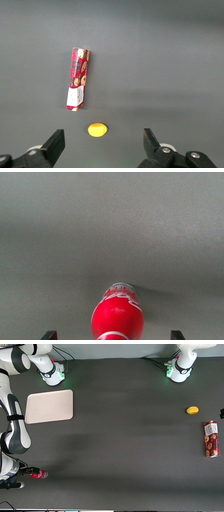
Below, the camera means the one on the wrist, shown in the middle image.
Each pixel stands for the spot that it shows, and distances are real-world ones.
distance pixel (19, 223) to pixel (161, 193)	21.8 cm
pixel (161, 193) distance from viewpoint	29.1 cm
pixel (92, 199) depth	29.6 cm
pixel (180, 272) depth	28.6 cm
